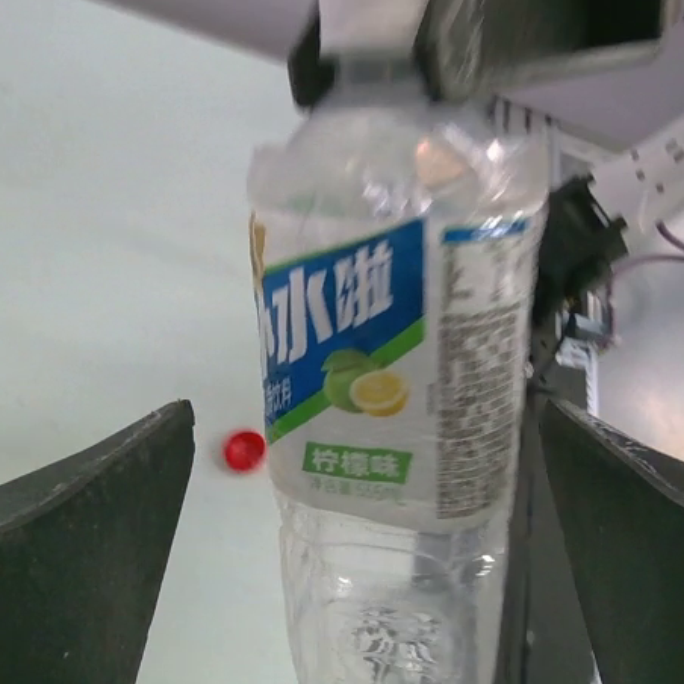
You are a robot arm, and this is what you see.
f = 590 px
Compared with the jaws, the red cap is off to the left.
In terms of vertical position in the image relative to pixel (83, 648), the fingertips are further up.
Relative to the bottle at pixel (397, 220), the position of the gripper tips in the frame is lower.
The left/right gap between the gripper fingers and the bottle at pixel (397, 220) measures 0.6 centimeters to the right.
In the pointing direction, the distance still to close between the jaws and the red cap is 15.0 centimeters.
